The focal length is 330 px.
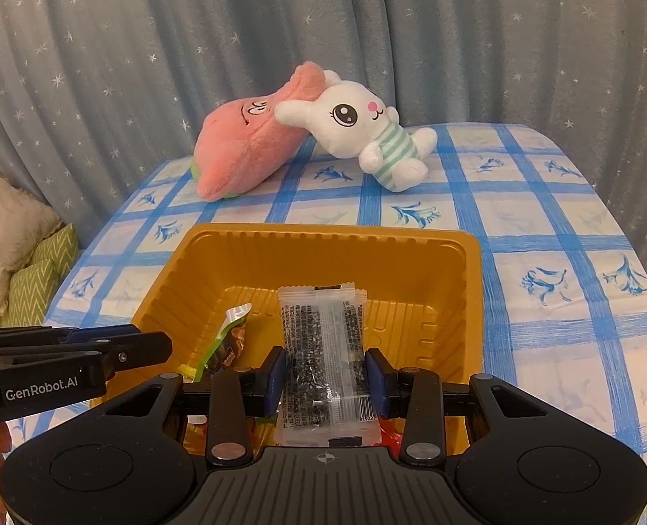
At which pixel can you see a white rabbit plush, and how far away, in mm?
[357, 124], 353 mm

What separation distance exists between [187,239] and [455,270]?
9.87 inches

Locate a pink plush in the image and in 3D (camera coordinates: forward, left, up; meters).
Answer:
(246, 142), at (0.405, 0.099, 0.156)

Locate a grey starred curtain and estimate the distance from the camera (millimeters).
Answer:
[149,58], 536 millimeters

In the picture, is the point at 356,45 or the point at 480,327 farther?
the point at 356,45

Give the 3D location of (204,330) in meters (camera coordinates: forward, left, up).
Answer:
(0.312, 0.119, -0.067)

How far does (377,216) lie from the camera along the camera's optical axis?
1.268ft

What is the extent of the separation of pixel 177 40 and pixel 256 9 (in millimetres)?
174

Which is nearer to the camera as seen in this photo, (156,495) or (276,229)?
(156,495)

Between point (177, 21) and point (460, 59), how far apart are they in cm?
54.2

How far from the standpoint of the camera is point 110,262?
0.438 metres

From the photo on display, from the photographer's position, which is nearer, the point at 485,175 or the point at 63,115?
the point at 485,175

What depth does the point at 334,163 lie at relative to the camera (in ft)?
1.649

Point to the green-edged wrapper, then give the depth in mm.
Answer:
(231, 337), 273 mm

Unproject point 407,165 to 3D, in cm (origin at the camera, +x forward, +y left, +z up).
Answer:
(35.9, -9.5, 11.1)

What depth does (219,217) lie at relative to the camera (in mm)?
456

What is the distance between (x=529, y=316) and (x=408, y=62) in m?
0.489

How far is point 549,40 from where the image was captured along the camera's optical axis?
42.0 centimetres

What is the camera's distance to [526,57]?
1.520 feet

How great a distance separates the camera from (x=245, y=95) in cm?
62.8

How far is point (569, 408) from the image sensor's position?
0.187 m
